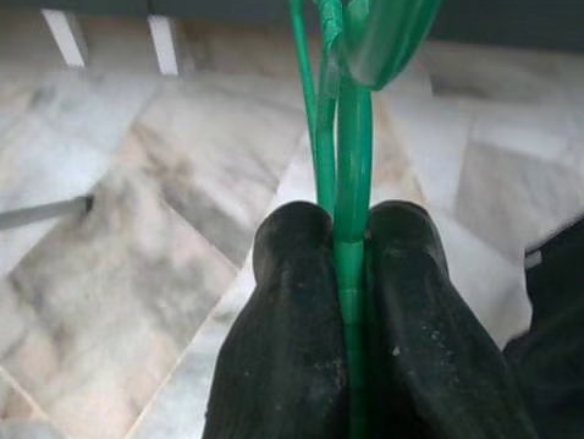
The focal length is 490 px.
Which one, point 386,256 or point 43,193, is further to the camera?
point 43,193

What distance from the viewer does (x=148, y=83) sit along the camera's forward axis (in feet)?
3.203

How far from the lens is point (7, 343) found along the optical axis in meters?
0.723

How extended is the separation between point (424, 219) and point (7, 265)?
84.3cm

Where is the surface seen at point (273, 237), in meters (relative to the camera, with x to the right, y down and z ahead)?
(-0.003, 0.003, 0.081)

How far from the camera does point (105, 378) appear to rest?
27.73 inches

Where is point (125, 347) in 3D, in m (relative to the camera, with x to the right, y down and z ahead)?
(-0.243, 0.187, 0.727)

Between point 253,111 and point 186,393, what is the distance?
1.719 ft

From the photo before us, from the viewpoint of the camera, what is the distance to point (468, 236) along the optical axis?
2.756 ft

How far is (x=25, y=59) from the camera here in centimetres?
98.9

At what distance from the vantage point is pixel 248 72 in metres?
1.003

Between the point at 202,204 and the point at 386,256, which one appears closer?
the point at 386,256

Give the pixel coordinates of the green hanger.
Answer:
[340,148]

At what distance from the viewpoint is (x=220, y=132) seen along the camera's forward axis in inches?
36.42

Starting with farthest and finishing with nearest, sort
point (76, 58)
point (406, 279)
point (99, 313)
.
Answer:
point (76, 58) > point (99, 313) > point (406, 279)

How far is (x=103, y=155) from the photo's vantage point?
2.920 ft

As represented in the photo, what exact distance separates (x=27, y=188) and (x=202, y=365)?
438 mm

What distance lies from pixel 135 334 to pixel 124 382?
0.225ft
